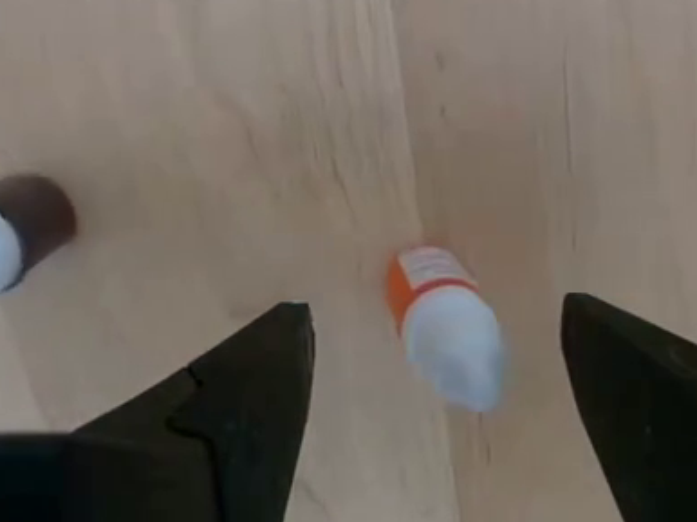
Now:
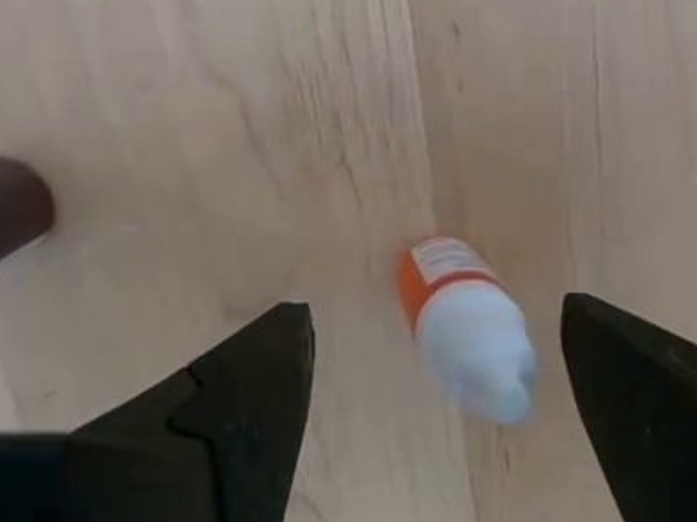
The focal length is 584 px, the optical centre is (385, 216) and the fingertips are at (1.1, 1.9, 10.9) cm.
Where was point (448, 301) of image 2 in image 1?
[430, 305]
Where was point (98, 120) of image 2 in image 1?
[114, 139]
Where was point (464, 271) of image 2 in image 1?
[445, 278]
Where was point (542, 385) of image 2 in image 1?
[512, 380]
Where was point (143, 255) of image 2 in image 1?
[155, 262]
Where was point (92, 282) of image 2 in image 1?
[110, 288]
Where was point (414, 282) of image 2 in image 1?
[400, 288]
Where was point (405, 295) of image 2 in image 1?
[392, 299]
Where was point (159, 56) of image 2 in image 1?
[170, 81]
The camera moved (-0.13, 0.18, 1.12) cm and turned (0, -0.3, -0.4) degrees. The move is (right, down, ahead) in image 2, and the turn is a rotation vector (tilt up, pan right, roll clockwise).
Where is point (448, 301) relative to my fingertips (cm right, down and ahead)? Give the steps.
In image 1: (430, 305)
Lens distortion: small
Corrected for the turn = (430, 305) rotated by (0, 0.3, 0.4) degrees = (432, 305)
Disparity in x = 432 - 448 = -16 px
Pixels from centre = 432 - 385 = 47 px
Depth = (focal length * move right - pixels from centre * move ahead) / disparity = (584 * (-0.13) - 47 * 1.12) / (-16) = (-75.92 - 52.64) / (-16) = -128.56 / (-16) = 8.0 cm
Right of the camera = (x - centre x) * depth / focal length = (448 - 385) * 8.0 / 584 = 0.9 cm
Down from the camera = (y - centre y) * depth / focal length = (301 - 216) * 8.0 / 584 = 1.2 cm
From the fingertips = (right, down, depth) - fingertips = (0.9, 1.2, 8.0) - (1.1, 1.9, 10.9) = (-0.2, -0.7, -2.9) cm
Between the fingers? maybe
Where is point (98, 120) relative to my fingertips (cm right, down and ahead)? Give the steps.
In image 1: (114, 139)
Lens distortion: small
Corrected for the turn = (114, 139) rotated by (0, 0.3, 0.4) degrees = (118, 137)
Disparity in x = 118 - 98 = 20 px
Pixels from centre = 118 - 385 = -267 px
Depth = (focal length * move right - pixels from centre * move ahead) / disparity = (584 * (-0.13) - (-267) * 1.12) / 20 = (-75.92 - (-299.04)) / 20 = 223.12 / 20 = 11.2 cm
Right of the camera = (x - centre x) * depth / focal length = (98 - 385) * 11.2 / 584 = -5.5 cm
Down from the camera = (y - centre y) * depth / focal length = (120 - 216) * 11.2 / 584 = -1.8 cm
From the fingertips = (right, down, depth) - fingertips = (-5.5, -1.8, 11.2) - (1.1, 1.9, 10.9) = (-6.6, -3.7, 0.3) cm
Between the fingers? no
